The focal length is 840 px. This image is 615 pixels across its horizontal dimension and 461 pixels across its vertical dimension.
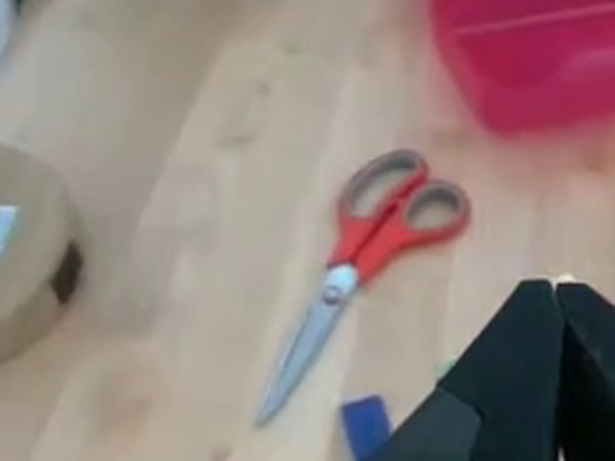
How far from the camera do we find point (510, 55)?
58.7 cm

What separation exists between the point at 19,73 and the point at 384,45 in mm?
252

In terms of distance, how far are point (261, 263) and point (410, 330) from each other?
97mm

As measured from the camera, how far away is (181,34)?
631 millimetres

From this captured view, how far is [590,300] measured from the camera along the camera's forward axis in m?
0.097

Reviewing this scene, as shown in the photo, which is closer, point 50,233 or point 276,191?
point 50,233

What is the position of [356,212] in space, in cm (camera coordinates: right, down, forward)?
(3.1, -1.1, 51.3)

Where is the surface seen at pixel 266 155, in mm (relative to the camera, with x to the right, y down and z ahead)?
(-24, -48, 551)

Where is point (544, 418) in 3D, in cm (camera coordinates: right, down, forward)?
(2.0, 1.6, 6.8)

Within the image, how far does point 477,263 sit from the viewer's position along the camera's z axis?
19.07 inches

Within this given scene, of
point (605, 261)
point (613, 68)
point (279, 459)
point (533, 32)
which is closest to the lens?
point (279, 459)

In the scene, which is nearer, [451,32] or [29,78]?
[451,32]

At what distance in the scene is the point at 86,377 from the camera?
0.463 metres

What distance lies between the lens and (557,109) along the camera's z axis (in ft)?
1.693

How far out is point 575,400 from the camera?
87mm

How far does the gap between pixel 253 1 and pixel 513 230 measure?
0.946 ft

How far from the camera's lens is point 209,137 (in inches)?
22.23

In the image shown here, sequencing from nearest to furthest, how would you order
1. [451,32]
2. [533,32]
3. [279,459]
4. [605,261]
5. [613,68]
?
[279,459], [605,261], [613,68], [451,32], [533,32]

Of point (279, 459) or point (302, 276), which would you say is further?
point (302, 276)

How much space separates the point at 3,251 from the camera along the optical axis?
47.6cm

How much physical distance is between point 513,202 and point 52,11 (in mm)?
375

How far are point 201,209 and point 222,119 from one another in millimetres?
77

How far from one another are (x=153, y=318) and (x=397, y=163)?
0.566 feet
